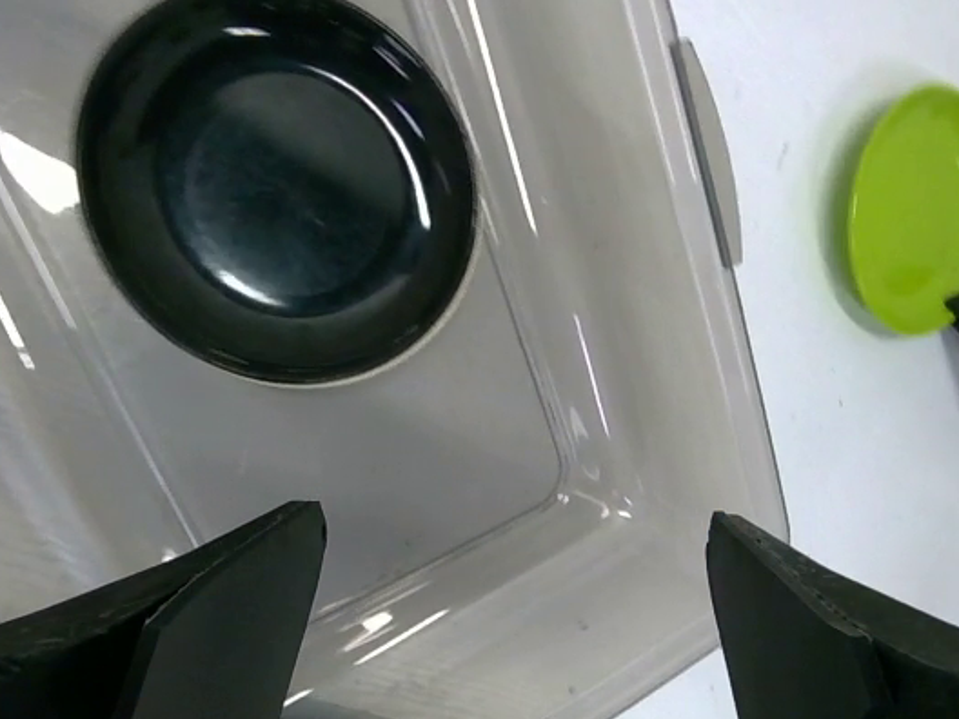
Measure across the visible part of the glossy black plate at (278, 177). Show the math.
Real span ≈ 14.6 cm
Edges: (82, 191), (473, 191)
Span in pixels = 473 - 82 = 391 px
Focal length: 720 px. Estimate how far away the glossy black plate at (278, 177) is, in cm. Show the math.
Distance = focal length · real span / span in pixels = 720 · 14.6 / 391 = 26.9 cm
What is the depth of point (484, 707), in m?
0.39
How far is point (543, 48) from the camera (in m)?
0.34
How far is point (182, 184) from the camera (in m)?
0.27
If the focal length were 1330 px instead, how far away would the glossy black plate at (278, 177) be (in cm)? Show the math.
Distance = focal length · real span / span in pixels = 1330 · 14.6 / 391 = 49.7 cm
